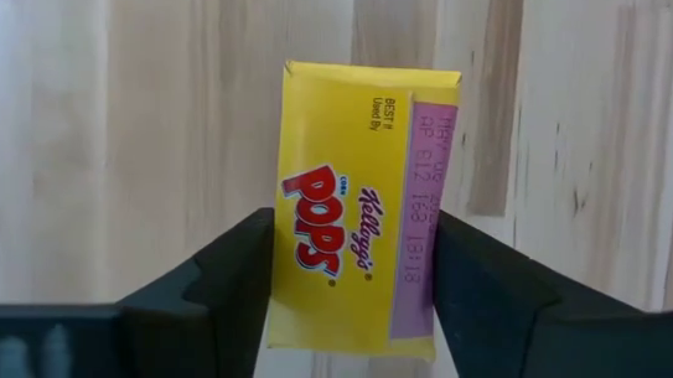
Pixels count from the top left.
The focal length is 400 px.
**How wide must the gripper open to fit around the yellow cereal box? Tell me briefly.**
Maybe 1.5 inches.

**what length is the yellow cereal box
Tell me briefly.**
Best guess, 2.6 inches.

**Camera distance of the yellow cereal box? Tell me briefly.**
Maybe 3.6 inches.

